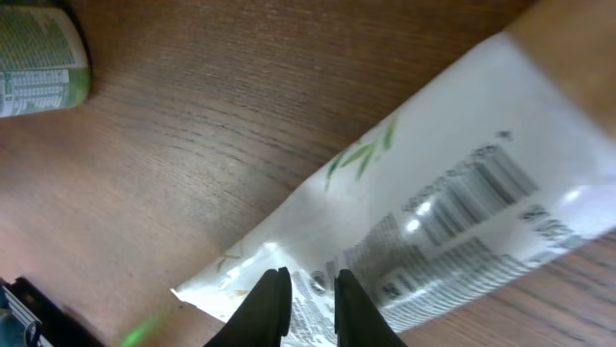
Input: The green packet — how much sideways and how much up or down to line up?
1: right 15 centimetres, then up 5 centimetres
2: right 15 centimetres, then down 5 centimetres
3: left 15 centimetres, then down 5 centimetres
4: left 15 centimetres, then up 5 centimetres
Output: 4
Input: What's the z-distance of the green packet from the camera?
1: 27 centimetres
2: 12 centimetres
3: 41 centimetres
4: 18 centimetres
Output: 4
